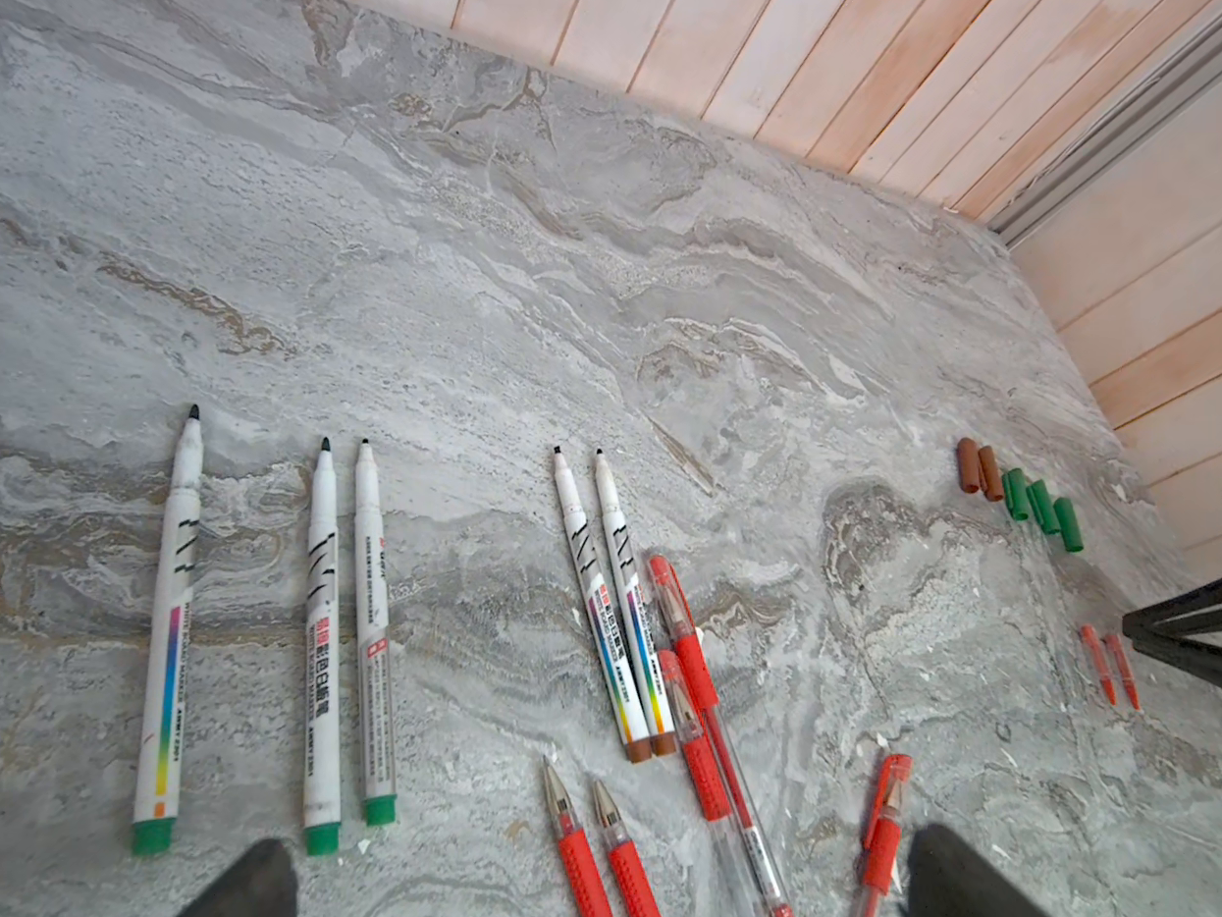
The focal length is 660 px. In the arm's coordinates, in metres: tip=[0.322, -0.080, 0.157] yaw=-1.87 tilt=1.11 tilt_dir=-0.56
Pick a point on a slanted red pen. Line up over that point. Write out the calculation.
Slanted red pen: at (880, 820)
Where the gripper would land: (390, 902)
Error right in the image ≈ 0.213 m
Error up in the image ≈ 0.032 m
Image right, in the arm's axes = (cos(yaw), sin(yaw)) = (cos(-1.87), sin(-1.87)) = (-0.295, -0.956)
Image up, in the arm's axes = (-sin(yaw), cos(yaw)) = (0.956, -0.295)
Move = error right × image right + error up × image up = 0.213 × (-0.295, -0.956) + 0.032 × (0.956, -0.295) = (-0.032, -0.213) m
Goal = tip + move = (0.322, -0.080) + (-0.032, -0.213) = (0.290, -0.293) m
Length of the move = √((-0.032)² + (-0.213)²) = 0.215 m
Lined up before moving (within 0.02 m)? 0.215 ≥ 0.02, so no
